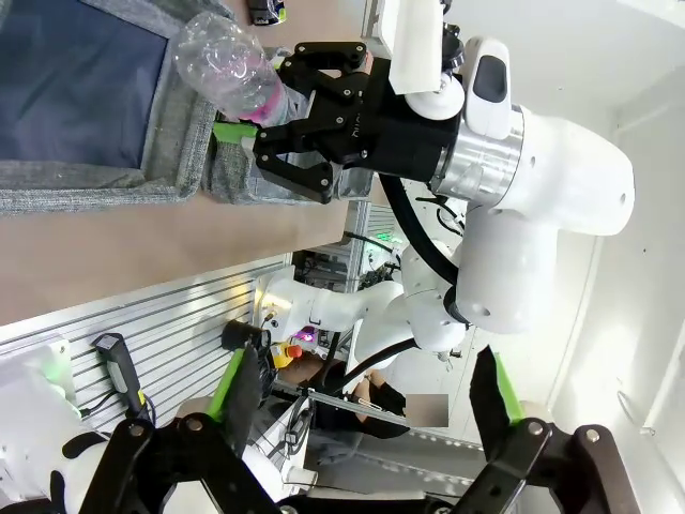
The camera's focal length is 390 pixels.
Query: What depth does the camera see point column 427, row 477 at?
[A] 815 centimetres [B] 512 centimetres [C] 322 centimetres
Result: C
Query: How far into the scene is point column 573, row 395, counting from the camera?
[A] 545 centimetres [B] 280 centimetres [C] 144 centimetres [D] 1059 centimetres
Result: B
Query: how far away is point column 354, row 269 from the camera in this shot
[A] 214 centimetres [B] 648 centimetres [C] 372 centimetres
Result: A
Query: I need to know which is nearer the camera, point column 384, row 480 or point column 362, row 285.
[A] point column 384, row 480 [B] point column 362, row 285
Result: B
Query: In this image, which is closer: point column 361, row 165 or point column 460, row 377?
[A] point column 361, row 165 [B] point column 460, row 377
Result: A
